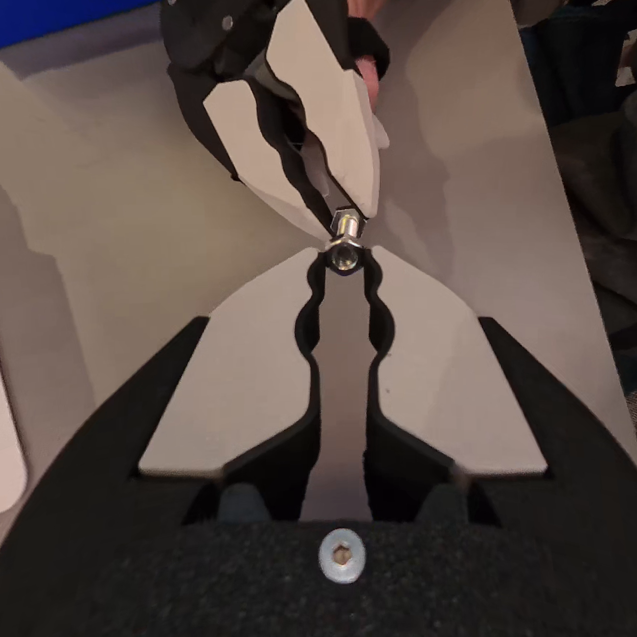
What is the distance between the camera and the nut at (x=349, y=219) in cm?
Answer: 15.4 cm
Please report the distance between the lens and the grey table at (x=123, y=167). (in cm)
Answer: 32.7 cm
I want to know how far the point at (x=453, y=435) is from the camera. (in cm)
Answer: 6.8 cm
Where along the depth axis is the point at (x=549, y=314), counting from the camera in cm?
Answer: 31.1 cm
If you stretched a string from the grey table at (x=123, y=167) straight to the nut at (x=349, y=219), how long would it be in cm?
Answer: 25.9 cm
Is the point at (x=169, y=440) farther from the camera than the point at (x=450, y=221)? Yes or no?
Answer: no
If I drew a straight line from the point at (x=450, y=221) to the point at (x=436, y=103), how long would it be in cm?
Answer: 9.8 cm
